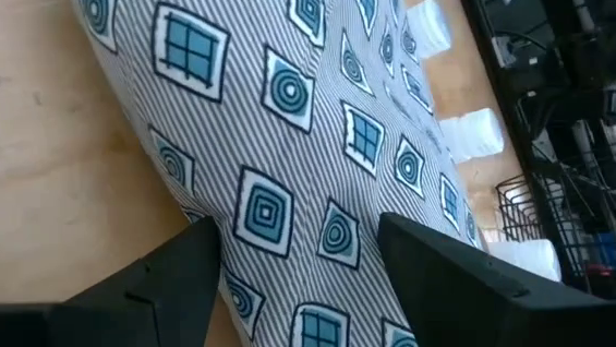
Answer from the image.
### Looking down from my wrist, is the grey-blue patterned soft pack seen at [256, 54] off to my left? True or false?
True.

